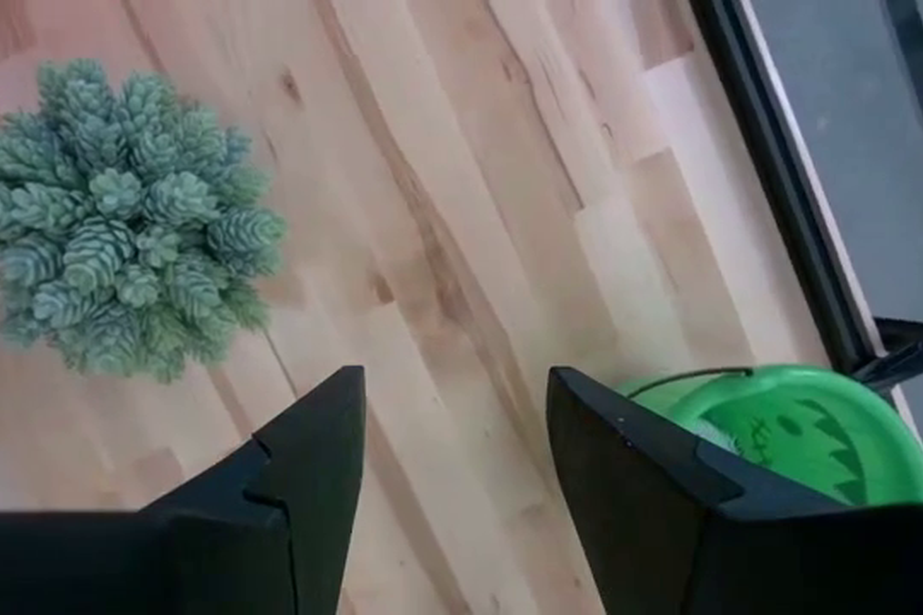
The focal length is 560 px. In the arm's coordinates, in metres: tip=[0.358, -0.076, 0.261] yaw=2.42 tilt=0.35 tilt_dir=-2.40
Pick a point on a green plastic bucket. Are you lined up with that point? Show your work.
Green plastic bucket: pixel (802, 419)
Where the gripper would land: (419, 328)
Error right in the picture ≈ 0.215 m
Error up in the picture ≈ -0.048 m
Picture right, in the arm's axes = (cos(yaw), sin(yaw)) = (cos(2.42), sin(2.42)) = (-0.751, 0.661)
Picture up, in the arm's axes = (-sin(yaw), cos(yaw)) = (-0.661, -0.751)
Move = error right × picture right + error up × picture up = 0.215 × (-0.751, 0.661) + (-0.048) × (-0.661, -0.751) = (-0.130, 0.178) m
Goal = tip + move = (0.358, -0.076) + (-0.130, 0.178) = (0.228, 0.102) m
Distance to move = √((-0.130)² + 0.178²) = 0.220 m
Lined up (within 0.02 m)? 0.220 ≥ 0.02, so no
